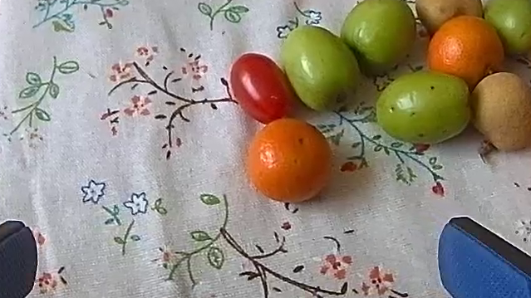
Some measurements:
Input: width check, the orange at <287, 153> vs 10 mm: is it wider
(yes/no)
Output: Yes
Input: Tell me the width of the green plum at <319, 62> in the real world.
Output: About 25 mm
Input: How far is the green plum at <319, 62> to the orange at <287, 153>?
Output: About 41 mm
